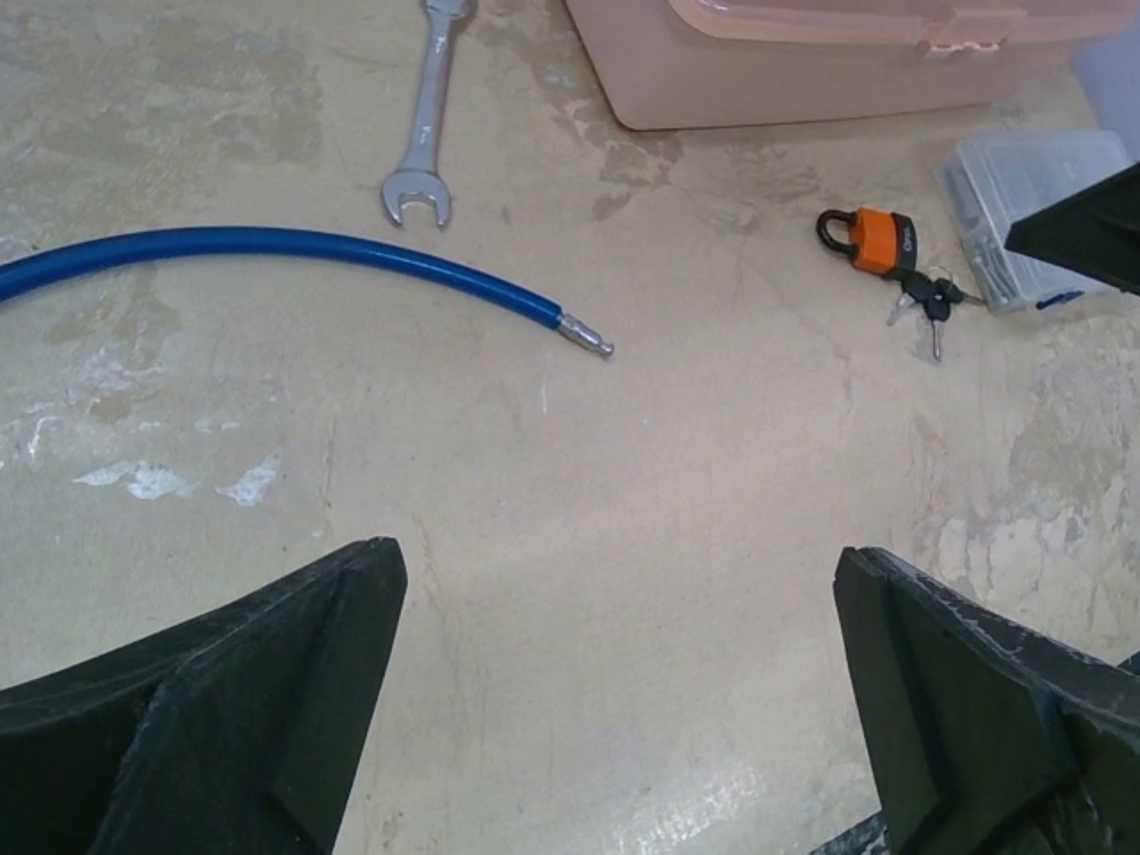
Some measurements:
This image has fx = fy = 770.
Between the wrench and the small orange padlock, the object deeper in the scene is the small orange padlock.
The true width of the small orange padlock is 44 millimetres.
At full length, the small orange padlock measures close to 72 millimetres.
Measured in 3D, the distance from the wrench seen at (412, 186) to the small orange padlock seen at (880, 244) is 304 millimetres.
